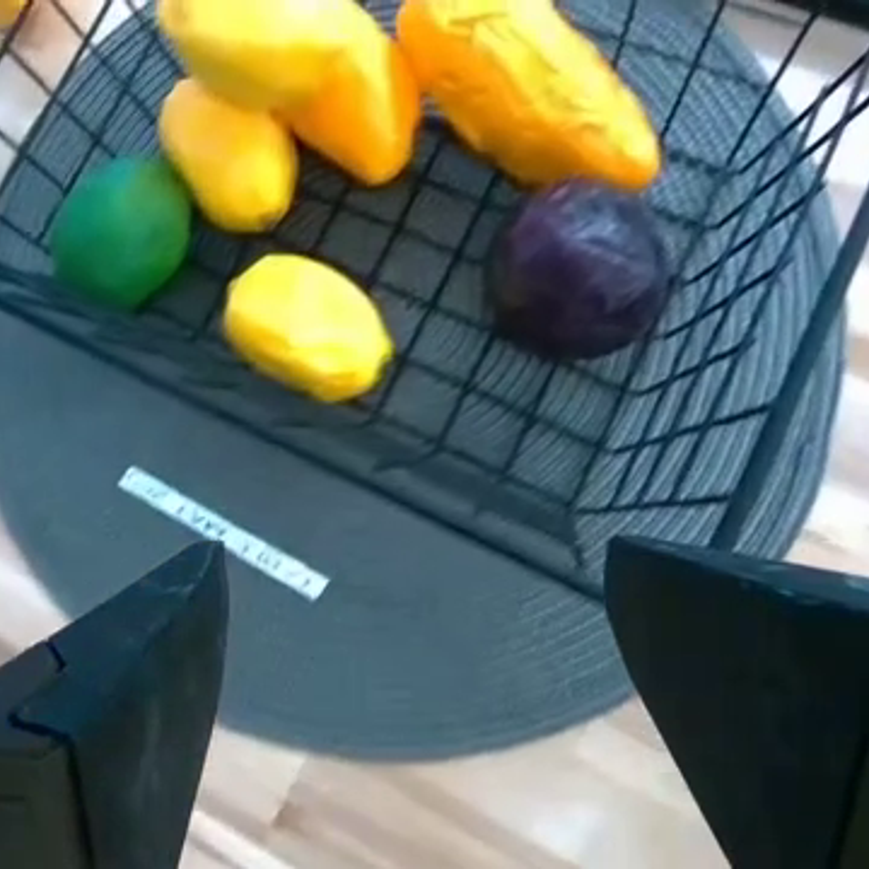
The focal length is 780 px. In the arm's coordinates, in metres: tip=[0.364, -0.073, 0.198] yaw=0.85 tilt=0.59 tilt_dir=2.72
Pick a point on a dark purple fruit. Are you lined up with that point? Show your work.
Dark purple fruit: pixel (578, 261)
Where the gripper would land: (477, 587)
Error right in the image: about 0.039 m
Error up in the image: about 0.109 m
Image right, in the arm's axes = (cos(yaw), sin(yaw)) = (cos(0.85), sin(0.85)) = (0.660, 0.751)
Image up, in the arm's axes = (-sin(yaw), cos(yaw)) = (-0.751, 0.660)
Move = error right * image right + error up * image up = 0.039 * (0.660, 0.751) + 0.109 * (-0.751, 0.660) = (-0.056, 0.101) m
New position = tip + move = (0.364, -0.073) + (-0.056, 0.101) = (0.308, 0.028) m
Length of the move = sqrt((-0.056)^2 + 0.101^2) = 0.115 m
Lined up (within 0.02 m)? 0.115 >= 0.02, so no
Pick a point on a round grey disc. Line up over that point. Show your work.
Round grey disc: pixel (358, 602)
Where the gripper would land: (477, 587)
Error right in the image: about -0.047 m
Error up in the image: about -0.005 m
Image right, in the arm's axes = (cos(yaw), sin(yaw)) = (cos(0.85), sin(0.85)) = (0.660, 0.751)
Image up, in the arm's axes = (-sin(yaw), cos(yaw)) = (-0.751, 0.660)
Move = error right * image right + error up * image up = -0.047 * (0.660, 0.751) + (-0.005) * (-0.751, 0.660) = (-0.027, -0.039) m
New position = tip + move = (0.364, -0.073) + (-0.027, -0.039) = (0.337, -0.112) m
Length of the move = sqrt((-0.027)^2 + (-0.039)^2) = 0.047 m
Lined up before moving (within 0.02 m)? 0.047 >= 0.02, so no
